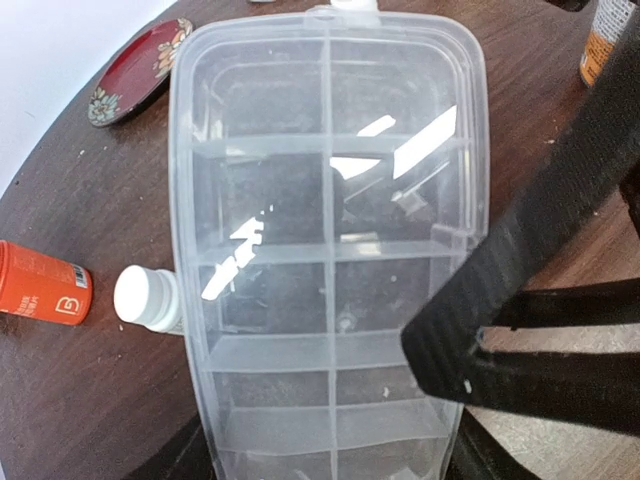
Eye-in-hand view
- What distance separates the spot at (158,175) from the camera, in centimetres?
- 24.8 cm
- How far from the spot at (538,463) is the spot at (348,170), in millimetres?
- 166 mm
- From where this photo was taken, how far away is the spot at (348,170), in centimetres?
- 6.7 cm
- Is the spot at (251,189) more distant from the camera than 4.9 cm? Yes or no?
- yes
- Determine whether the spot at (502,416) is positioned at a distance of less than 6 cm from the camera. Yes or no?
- no
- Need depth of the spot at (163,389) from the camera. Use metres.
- 0.192 m
